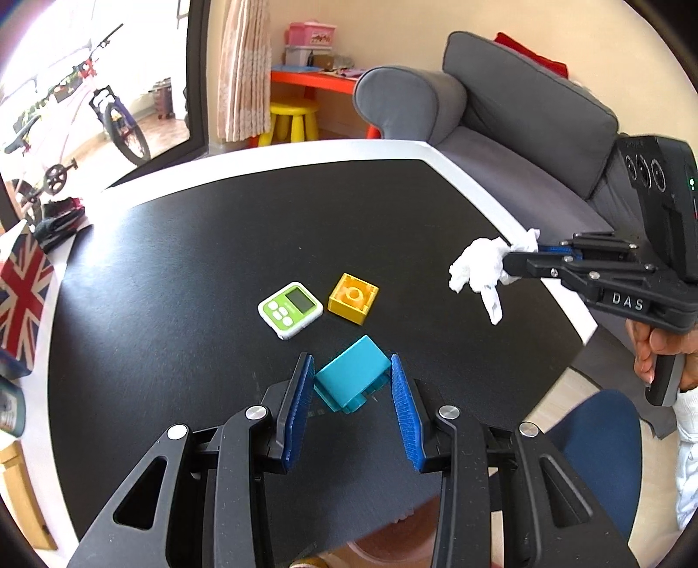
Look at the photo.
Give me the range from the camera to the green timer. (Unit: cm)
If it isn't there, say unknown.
22.4 cm

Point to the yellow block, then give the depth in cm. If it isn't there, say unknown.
(352, 298), 22.5 cm

